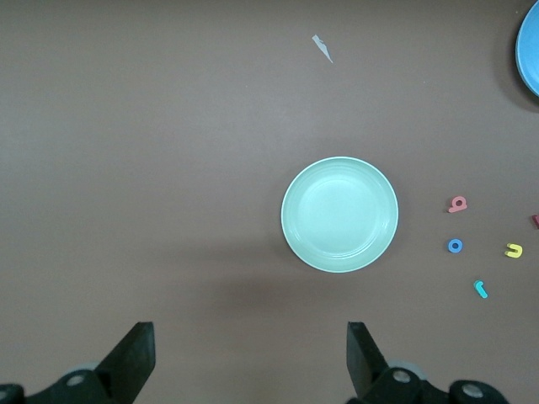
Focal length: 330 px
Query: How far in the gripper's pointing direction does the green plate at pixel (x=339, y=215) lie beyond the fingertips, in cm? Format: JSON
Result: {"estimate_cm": 40.8}
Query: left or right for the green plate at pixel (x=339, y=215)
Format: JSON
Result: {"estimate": "right"}
